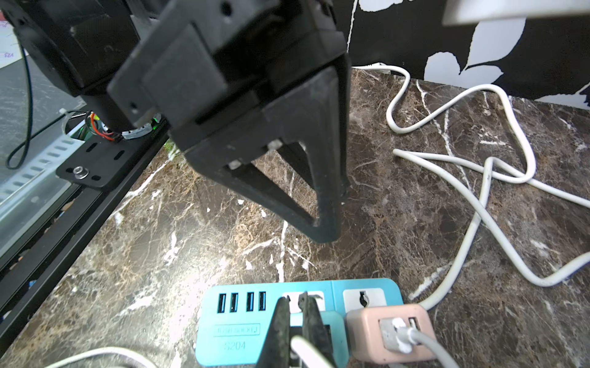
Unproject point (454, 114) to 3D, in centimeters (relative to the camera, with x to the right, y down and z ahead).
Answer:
(26.5, -11.4, 33.7)

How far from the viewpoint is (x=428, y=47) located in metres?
0.392

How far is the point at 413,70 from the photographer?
16.85 inches

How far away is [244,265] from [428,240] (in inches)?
7.78

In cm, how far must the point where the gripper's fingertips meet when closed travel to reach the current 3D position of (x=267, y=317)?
7.5

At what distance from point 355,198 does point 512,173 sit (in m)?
0.209

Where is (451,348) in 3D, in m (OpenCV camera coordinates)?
(0.137, 0.127, 0.176)

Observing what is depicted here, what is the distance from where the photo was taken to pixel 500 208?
24.9 centimetres

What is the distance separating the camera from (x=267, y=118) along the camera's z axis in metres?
0.068

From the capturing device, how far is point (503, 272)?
0.691 ft

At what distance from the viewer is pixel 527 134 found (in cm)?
31.9

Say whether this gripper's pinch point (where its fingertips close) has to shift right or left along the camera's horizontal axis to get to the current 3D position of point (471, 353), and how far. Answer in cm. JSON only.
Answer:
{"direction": "right", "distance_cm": 15.2}

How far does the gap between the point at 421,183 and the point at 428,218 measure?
0.046 meters

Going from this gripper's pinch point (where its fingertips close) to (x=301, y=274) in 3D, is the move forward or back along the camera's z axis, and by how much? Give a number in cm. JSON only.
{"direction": "forward", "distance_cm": 10.7}

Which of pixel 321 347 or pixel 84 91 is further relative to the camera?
pixel 84 91

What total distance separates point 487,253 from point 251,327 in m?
0.250

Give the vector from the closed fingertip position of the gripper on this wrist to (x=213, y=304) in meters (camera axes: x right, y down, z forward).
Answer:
(-0.061, 0.033, 0.064)

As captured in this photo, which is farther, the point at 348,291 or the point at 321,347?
the point at 348,291

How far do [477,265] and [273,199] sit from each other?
24.0 cm

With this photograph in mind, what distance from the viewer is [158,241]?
0.213 metres

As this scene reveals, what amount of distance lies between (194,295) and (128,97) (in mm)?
175

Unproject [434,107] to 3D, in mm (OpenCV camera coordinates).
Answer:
(237, -128, 345)

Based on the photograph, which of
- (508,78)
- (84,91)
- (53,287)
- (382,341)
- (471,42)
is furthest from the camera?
(508,78)

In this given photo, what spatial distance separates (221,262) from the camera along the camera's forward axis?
20.5 centimetres

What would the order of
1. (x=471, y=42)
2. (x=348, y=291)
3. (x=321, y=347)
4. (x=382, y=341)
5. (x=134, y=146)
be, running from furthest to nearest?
(x=471, y=42) > (x=134, y=146) > (x=348, y=291) > (x=382, y=341) > (x=321, y=347)

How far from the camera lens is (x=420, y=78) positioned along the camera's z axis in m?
0.436
